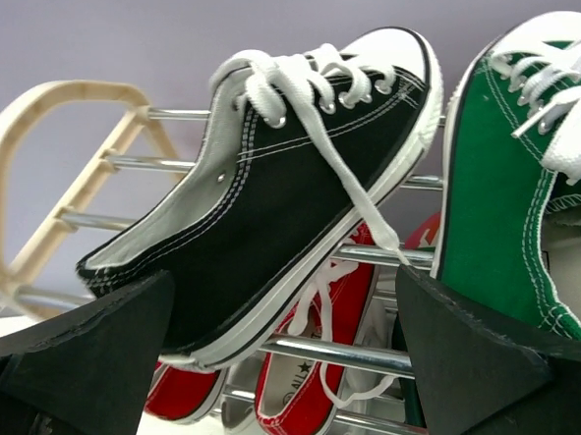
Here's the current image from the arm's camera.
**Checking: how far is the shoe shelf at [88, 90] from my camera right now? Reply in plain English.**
Looks like 271 millimeters.

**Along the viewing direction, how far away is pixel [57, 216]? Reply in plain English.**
Approximately 262 millimeters.

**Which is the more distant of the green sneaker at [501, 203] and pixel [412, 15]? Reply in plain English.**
Pixel [412, 15] is further away.

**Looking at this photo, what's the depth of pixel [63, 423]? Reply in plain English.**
Around 79 millimeters.

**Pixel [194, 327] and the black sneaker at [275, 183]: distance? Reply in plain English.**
About 63 millimeters.

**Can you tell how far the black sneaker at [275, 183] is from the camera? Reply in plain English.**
About 154 millimeters.

